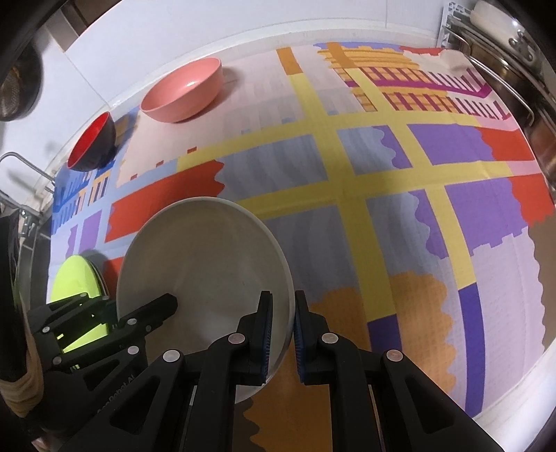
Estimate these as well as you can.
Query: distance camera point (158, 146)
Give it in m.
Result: Around 0.231 metres.
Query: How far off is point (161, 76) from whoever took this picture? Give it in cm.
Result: The depth is 25.1 centimetres.
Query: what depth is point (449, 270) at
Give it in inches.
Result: Looks like 5.1 inches.
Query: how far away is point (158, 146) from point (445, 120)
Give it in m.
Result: Roughly 0.366 metres in a straight line.
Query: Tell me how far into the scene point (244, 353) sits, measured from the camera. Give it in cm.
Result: It's about 7.2 centimetres away.
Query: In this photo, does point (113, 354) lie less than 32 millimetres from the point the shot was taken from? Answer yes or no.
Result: no
